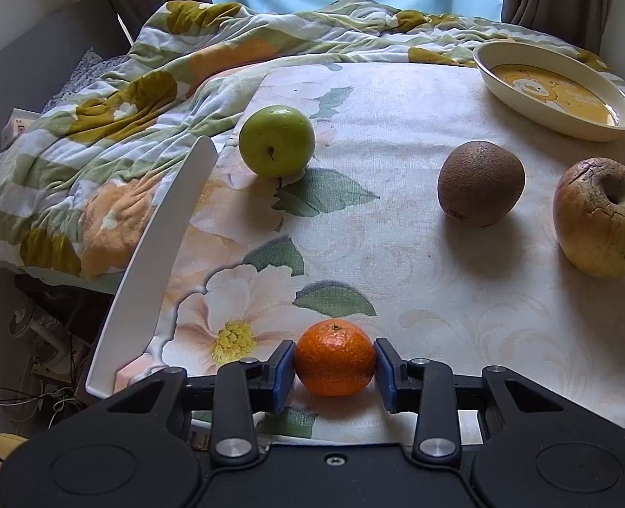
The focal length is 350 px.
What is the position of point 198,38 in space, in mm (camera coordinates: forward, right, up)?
(852, -350, 647)

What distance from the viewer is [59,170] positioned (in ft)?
2.07

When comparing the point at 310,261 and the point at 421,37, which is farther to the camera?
the point at 421,37

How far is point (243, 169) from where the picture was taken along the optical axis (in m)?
0.26

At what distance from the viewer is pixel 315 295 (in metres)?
0.19

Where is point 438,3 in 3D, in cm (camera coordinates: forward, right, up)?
(115.5, 52.8, 112.0)

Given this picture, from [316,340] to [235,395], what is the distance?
2.12 inches

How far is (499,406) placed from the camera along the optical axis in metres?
0.07

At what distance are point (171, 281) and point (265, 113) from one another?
126mm

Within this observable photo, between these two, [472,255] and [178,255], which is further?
[178,255]

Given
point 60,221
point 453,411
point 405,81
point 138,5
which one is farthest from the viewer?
point 138,5

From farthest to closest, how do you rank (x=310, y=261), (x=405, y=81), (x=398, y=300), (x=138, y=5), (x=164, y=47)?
(x=138, y=5) → (x=164, y=47) → (x=405, y=81) → (x=310, y=261) → (x=398, y=300)

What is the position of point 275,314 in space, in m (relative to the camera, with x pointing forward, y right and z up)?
(0.184, -0.020, -0.032)

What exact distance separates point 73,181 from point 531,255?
84.5cm

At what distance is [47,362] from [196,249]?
1.07m

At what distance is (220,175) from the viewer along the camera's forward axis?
25.4cm

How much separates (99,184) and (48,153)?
0.20 metres

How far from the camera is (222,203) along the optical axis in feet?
0.79

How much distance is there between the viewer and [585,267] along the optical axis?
0.493ft

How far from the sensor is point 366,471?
5.4 centimetres

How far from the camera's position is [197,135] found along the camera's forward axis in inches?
25.99

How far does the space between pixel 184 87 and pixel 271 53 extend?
24.6cm
